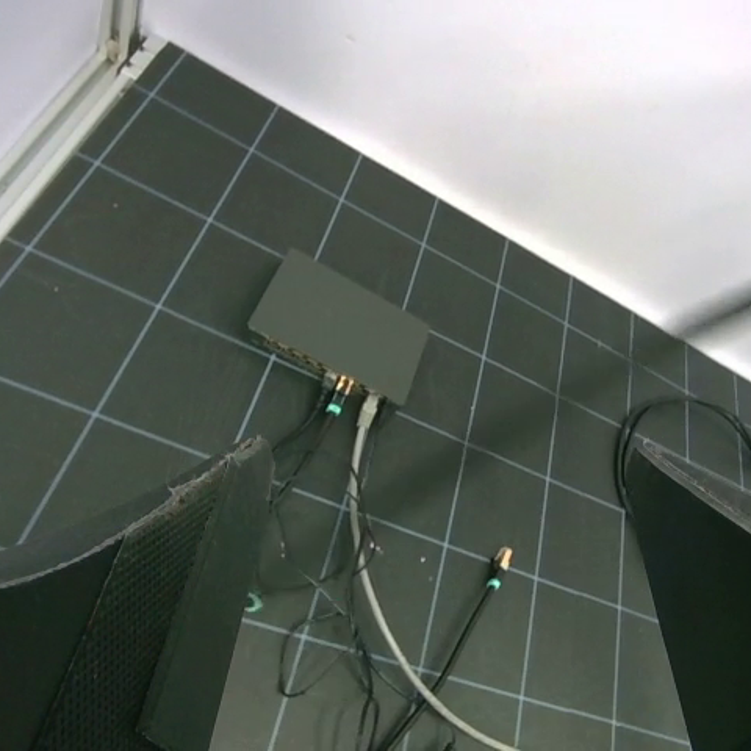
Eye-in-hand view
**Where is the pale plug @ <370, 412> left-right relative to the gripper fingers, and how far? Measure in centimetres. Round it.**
8 cm to the left

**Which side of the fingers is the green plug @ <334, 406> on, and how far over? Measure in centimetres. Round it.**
11 cm to the left

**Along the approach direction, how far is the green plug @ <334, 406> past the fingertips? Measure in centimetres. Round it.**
25 cm

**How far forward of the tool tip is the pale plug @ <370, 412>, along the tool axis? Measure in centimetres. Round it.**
26 cm

